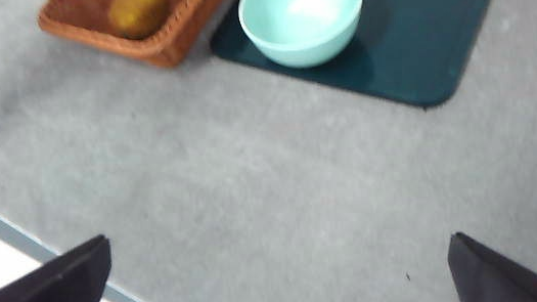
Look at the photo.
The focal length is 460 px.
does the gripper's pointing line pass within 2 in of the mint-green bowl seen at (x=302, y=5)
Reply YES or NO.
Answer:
YES.
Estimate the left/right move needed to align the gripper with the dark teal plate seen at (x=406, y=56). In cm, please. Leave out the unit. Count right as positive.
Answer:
+12.3
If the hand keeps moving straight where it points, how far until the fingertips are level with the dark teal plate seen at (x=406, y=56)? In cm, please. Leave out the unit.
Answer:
34.1
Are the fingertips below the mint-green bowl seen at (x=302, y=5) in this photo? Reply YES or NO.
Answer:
YES.
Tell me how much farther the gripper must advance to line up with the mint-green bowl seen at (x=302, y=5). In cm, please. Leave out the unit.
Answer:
41.1
